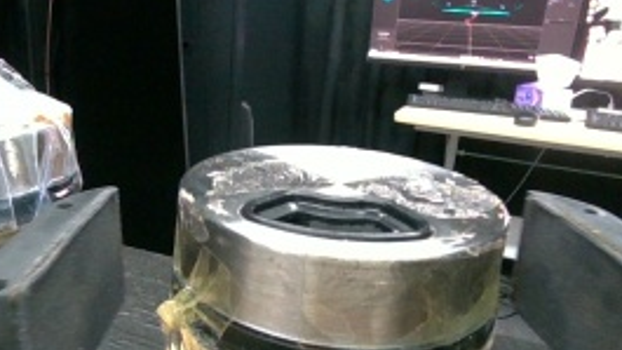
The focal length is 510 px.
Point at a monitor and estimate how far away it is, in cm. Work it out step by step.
Pixel: (477, 5)
Edges: (373, 3), (582, 10)
Size in pixels = sqrt((582 - 373)**2 + (10 - 3)**2) = 209 px
Physical size ~ 58.8 cm
Distance = focal length * physical size / size in pixels = 510 * 58.8 / 209 = 143.5 cm
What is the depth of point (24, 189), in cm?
10.6
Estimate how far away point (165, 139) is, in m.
1.364
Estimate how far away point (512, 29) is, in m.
1.493
